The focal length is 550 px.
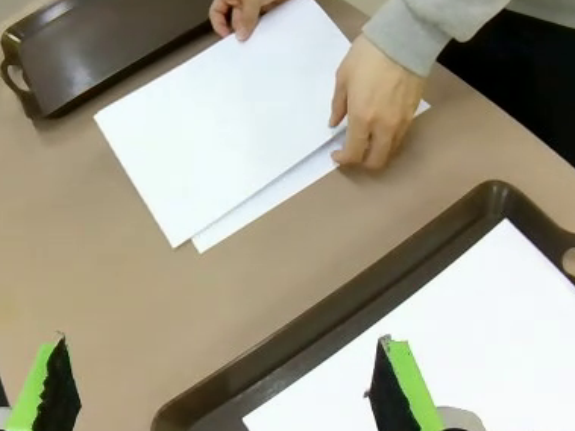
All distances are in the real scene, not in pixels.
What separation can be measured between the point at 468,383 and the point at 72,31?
0.751m

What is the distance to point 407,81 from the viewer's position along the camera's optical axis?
49.6 cm

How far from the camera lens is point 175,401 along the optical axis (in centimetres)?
42.4

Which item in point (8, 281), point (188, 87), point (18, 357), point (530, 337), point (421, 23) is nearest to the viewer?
point (530, 337)

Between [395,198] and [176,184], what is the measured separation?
234mm

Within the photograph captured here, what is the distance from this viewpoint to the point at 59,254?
0.565m

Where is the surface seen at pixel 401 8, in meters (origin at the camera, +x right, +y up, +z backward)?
(0.108, 0.187, -0.471)

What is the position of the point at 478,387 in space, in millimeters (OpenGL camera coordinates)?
(158, -139, -414)

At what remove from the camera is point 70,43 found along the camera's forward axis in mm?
773

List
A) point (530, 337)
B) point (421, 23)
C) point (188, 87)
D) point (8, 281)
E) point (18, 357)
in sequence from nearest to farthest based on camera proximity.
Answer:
1. point (530, 337)
2. point (421, 23)
3. point (18, 357)
4. point (8, 281)
5. point (188, 87)

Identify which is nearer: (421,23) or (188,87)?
(421,23)

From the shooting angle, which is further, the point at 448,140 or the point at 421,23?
the point at 448,140

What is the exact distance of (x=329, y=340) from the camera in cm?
45.9

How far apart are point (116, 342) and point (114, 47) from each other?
448 mm

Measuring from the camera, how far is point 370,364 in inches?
17.41

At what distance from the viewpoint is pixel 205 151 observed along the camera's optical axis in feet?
1.995

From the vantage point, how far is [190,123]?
636 mm

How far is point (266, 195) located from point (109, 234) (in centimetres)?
17.4

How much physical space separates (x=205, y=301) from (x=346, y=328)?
0.136m

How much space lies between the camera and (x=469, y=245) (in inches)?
19.07

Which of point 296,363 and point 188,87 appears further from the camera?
point 188,87

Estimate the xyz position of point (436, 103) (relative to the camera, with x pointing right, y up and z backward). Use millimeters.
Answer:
(167, 122, -587)

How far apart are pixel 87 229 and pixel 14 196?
0.135 metres
